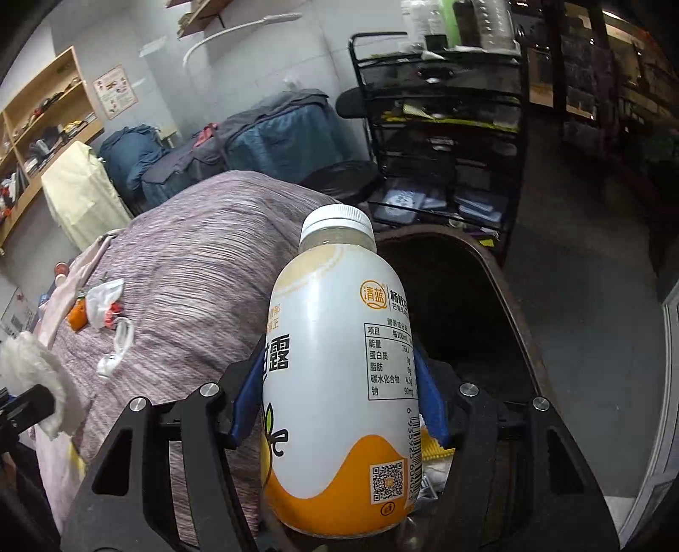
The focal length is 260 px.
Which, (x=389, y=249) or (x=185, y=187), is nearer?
(x=389, y=249)

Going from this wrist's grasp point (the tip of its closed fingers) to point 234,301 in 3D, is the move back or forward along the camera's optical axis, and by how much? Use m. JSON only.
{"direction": "forward", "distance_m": 0.078}

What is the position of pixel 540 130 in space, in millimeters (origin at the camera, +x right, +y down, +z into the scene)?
(2149, -1545, 1871)

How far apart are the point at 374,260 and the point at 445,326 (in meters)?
0.266

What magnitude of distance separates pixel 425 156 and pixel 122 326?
0.656m

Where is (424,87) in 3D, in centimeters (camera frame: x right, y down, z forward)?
(15.7, -35.2, 38.1)

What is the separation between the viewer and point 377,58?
0.386 metres

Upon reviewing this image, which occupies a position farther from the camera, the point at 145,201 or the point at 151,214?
the point at 145,201

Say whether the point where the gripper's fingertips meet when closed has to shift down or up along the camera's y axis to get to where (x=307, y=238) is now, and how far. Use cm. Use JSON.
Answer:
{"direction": "up", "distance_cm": 5.3}

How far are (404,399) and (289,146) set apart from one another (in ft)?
3.127

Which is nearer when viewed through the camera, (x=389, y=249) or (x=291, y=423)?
(x=291, y=423)

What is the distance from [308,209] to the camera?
1.128ft

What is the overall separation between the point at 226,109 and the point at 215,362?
1991mm

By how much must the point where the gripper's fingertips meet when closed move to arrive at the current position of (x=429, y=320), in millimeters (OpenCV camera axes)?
(121, 27, 212)

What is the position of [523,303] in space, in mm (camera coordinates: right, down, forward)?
(697, 111, 816)

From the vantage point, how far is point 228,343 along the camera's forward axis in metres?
0.188

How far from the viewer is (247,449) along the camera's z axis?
0.548 ft

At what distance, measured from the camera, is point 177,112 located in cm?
193.9

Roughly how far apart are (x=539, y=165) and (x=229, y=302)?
217.7 cm

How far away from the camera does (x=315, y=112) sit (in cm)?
88.8

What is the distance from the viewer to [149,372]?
15.2cm

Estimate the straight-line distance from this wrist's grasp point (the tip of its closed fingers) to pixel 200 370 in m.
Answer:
0.119

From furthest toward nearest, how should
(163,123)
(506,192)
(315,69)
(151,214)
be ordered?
(163,123) → (315,69) → (506,192) → (151,214)

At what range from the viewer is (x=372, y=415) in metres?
0.069

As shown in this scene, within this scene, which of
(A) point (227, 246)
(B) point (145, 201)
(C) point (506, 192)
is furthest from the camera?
(B) point (145, 201)

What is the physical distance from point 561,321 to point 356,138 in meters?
1.196

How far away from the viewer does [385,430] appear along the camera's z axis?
0.222 ft
